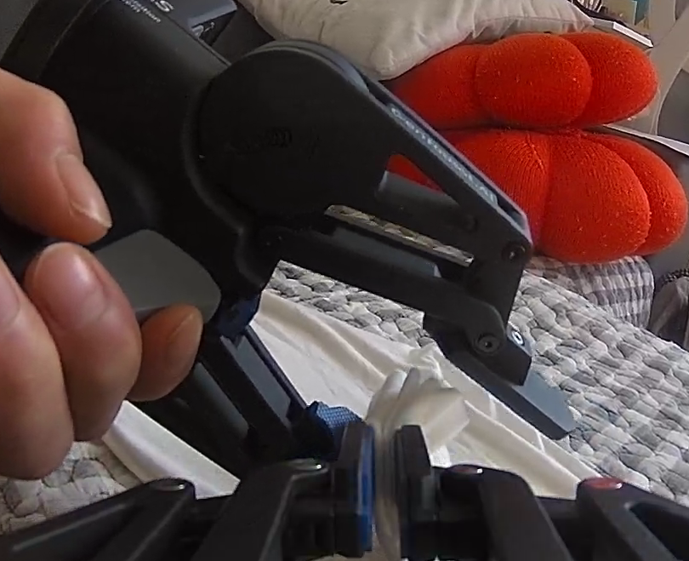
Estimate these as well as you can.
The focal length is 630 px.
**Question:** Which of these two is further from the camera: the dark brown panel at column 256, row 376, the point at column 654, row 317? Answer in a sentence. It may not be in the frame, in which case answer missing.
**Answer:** missing

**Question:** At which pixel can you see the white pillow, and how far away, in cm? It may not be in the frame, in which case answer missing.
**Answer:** column 402, row 8, 69 centimetres

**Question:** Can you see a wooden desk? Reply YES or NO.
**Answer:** NO

